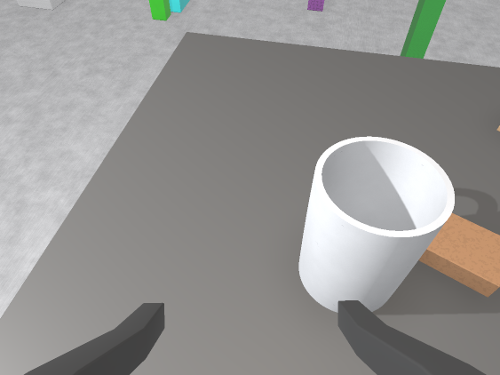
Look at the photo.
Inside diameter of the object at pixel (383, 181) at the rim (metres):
0.083
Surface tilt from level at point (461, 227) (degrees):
0
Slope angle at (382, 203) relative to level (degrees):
89
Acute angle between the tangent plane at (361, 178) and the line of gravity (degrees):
1
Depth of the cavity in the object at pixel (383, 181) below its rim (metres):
0.117
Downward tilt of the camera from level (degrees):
47
